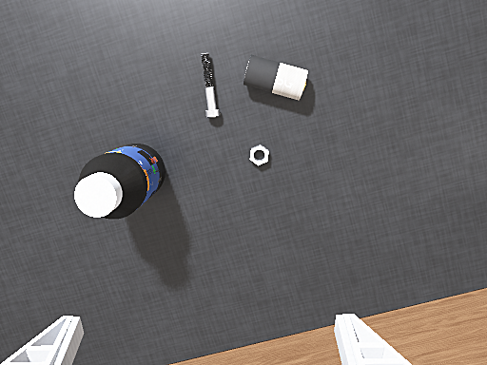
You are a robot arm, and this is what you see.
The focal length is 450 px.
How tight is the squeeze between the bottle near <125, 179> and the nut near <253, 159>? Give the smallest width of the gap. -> 8.0 centimeters
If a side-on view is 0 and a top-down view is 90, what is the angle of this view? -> 78°
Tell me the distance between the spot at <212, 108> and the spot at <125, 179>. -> 10.7 centimeters
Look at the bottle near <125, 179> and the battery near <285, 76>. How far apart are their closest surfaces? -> 10.1 centimeters
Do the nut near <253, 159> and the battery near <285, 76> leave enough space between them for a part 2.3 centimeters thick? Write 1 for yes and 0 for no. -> 1
